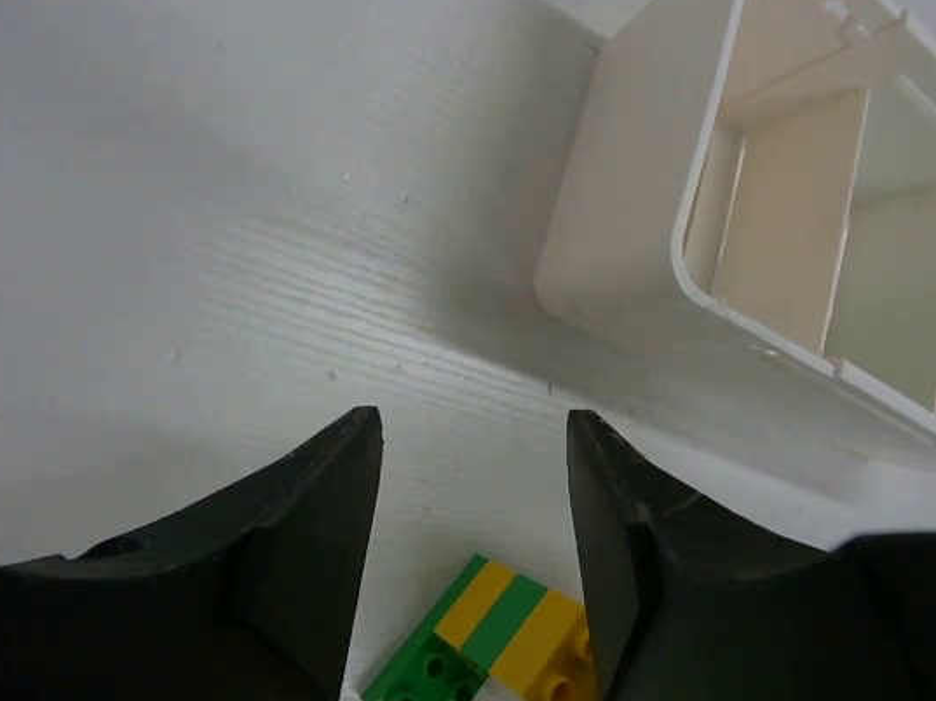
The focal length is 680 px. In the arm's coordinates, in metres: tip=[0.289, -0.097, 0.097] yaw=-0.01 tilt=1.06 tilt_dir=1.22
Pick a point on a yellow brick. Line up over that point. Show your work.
Yellow brick: pixel (461, 619)
Going straight down, the gripper lands at: (349, 417)
Gap right in the image ~ 0.034 m
Gap up in the image ~ -0.069 m
Image right, in the arm's axes = (cos(yaw), sin(yaw)) = (cos(-0.01), sin(-0.01)) = (1.000, -0.010)
Image up, in the arm's axes = (-sin(yaw), cos(yaw)) = (0.010, 1.000)
Move = gap right * image right + gap up * image up = 0.034 * (1.000, -0.010) + (-0.069) * (0.010, 1.000) = (0.033, -0.069) m
Target = tip + move = (0.289, -0.097) + (0.033, -0.069) = (0.322, -0.166) m
Distance to move = sqrt(0.033**2 + (-0.069)**2) = 0.076 m
Already lined up (within 0.02 m)? 0.076 >= 0.02, so no
